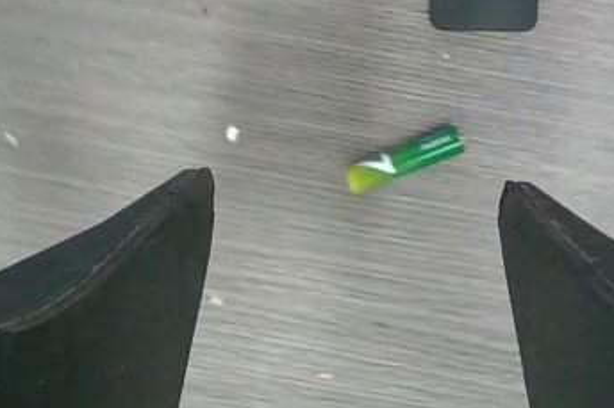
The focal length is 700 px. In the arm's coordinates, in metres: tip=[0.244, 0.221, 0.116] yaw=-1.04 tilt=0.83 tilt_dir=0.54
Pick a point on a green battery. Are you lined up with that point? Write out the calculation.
Green battery: pixel (406, 155)
Spot straight below the gripper: (359, 145)
Gap right in the image: about 0.016 m
Gap up in the image: about -0.004 m
Image right, in the arm's axes = (cos(yaw), sin(yaw)) = (cos(-1.04), sin(-1.04)) = (0.506, -0.862)
Image up, in the arm's axes = (-sin(yaw), cos(yaw)) = (0.862, 0.506)
Move = gap right * image right + gap up * image up = 0.016 * (0.506, -0.862) + (-0.004) * (0.862, 0.506) = (0.005, -0.016) m
Target = tip + move = (0.244, 0.221) + (0.005, -0.016) = (0.249, 0.205) m
Distance to move = sqrt(0.005^2 + (-0.016)^2) = 0.017 m
Lined up (within 0.02 m)? 0.017 < 0.02, so yes
